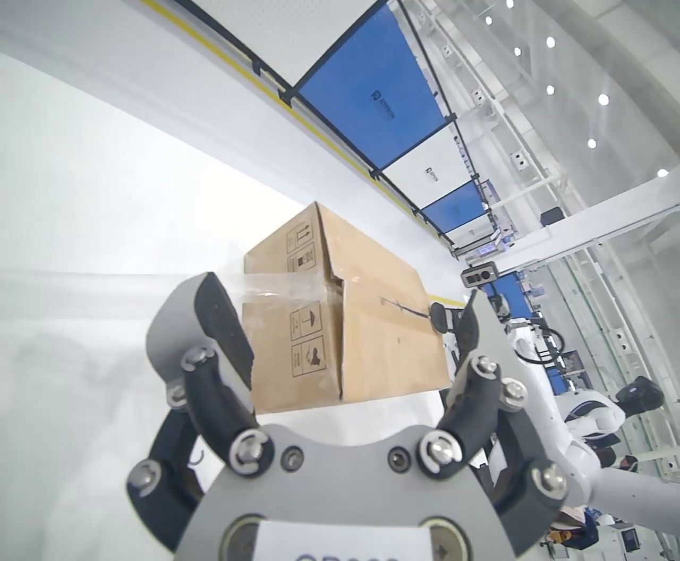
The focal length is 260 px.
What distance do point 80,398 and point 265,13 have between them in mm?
2434

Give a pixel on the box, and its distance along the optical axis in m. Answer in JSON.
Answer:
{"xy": [383, 345], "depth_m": 0.312}

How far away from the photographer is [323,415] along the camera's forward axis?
41.8 centimetres

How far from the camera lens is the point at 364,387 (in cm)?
25.9

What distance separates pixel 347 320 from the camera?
266 mm

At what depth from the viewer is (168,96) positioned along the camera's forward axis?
123.4 cm

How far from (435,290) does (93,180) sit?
13.244 ft

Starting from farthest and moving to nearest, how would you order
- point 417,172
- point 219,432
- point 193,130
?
point 417,172 > point 193,130 > point 219,432

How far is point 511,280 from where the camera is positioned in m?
7.40

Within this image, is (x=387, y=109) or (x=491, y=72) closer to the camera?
(x=387, y=109)

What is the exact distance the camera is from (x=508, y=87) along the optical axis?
6485 mm

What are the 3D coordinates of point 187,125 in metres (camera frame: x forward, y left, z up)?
(1.273, 0.829, 0.814)

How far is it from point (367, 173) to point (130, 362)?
338.1 centimetres

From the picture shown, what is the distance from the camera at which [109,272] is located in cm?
25.7

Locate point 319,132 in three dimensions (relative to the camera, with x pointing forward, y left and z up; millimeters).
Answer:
(2557, 273, 1525)

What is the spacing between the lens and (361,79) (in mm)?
2229

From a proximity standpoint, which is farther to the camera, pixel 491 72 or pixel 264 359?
pixel 491 72

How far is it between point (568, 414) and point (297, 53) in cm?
320.5
